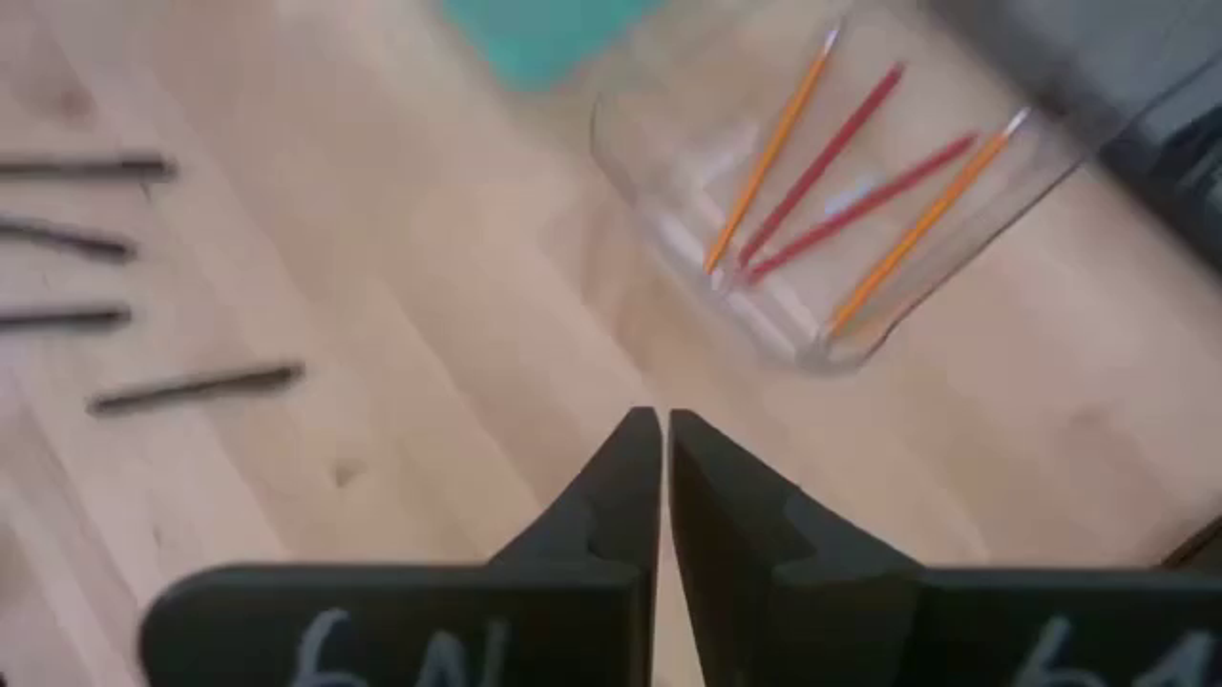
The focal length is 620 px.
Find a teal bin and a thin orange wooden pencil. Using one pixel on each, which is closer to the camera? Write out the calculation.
Teal bin: pixel (537, 37), depth ~ 40.0 cm
Thin orange wooden pencil: pixel (995, 145), depth ~ 36.1 cm
Compare the depths: 36.1 < 40.0
Answer: thin orange wooden pencil
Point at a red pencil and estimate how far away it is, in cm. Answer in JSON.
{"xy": [825, 229], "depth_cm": 36.5}
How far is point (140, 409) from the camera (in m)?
0.391
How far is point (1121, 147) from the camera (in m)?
0.350
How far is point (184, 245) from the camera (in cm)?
40.6
